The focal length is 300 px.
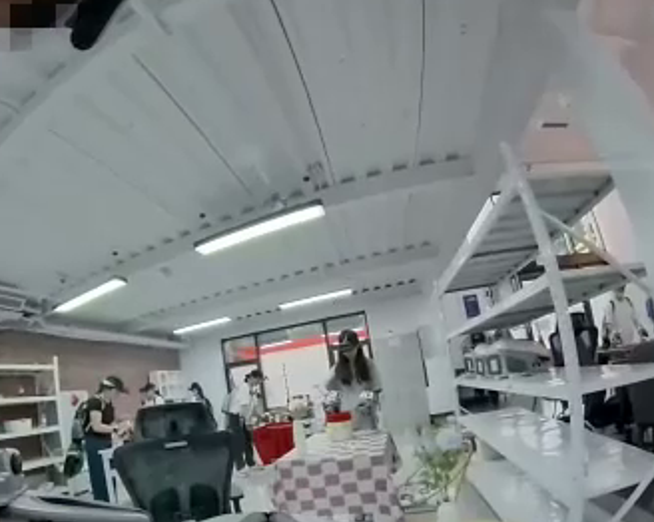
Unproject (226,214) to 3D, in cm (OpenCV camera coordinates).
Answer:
(-94.2, -48.0, 288.1)

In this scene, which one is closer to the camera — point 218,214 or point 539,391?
point 539,391

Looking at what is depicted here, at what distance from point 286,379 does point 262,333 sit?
0.87 meters

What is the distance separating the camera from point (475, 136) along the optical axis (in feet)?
8.25

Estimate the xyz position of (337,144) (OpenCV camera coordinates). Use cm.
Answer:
(9.7, -89.6, 241.6)

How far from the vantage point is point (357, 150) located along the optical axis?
99.29 inches

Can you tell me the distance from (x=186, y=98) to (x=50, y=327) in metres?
3.81

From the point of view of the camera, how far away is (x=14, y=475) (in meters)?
0.11

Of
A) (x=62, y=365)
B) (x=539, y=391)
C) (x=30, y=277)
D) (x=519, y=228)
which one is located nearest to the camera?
(x=539, y=391)

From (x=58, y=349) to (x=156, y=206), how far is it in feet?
10.41

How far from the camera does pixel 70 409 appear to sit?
9.162 ft

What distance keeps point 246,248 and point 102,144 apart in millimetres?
2042

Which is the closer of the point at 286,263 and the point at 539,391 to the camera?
the point at 539,391

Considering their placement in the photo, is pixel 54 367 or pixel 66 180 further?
pixel 54 367

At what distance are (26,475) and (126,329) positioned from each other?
8.925ft

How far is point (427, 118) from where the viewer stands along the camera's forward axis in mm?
2313

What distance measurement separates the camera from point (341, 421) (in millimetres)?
1829

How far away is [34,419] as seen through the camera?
2.48 m

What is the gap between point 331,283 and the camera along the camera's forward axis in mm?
4685

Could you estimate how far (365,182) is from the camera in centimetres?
283.8

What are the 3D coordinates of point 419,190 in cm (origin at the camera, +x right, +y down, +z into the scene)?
(82.0, -64.4, 281.4)

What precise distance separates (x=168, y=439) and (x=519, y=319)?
2.47 metres

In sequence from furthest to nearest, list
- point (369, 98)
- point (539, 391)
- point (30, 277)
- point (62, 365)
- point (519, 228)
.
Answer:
point (62, 365) > point (30, 277) > point (369, 98) > point (519, 228) > point (539, 391)
